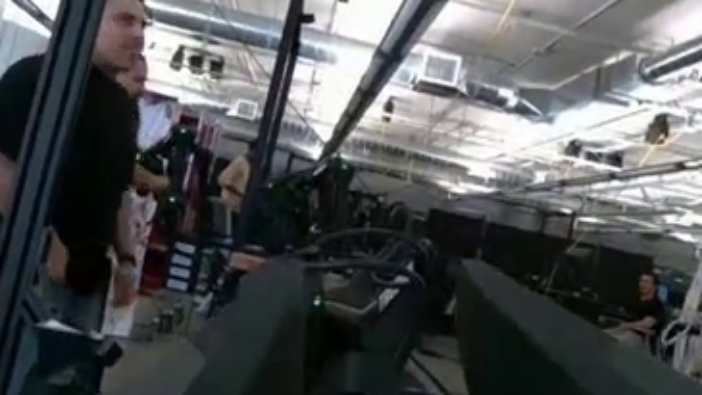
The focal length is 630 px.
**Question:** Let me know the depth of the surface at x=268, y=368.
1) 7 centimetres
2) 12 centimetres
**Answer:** 1

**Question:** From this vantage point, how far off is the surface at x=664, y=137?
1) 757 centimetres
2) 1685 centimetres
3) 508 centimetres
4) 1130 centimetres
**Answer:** 3

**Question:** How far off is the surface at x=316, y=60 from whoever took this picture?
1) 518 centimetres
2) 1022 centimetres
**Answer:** 1

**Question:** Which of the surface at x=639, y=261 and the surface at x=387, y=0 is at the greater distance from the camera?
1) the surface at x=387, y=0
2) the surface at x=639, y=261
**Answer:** 2

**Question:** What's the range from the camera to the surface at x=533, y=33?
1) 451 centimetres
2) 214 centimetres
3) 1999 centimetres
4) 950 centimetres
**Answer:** 1

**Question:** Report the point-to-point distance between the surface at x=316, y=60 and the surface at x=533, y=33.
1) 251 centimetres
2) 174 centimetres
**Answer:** 2

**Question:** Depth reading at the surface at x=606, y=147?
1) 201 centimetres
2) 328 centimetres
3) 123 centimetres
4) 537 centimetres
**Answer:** 4

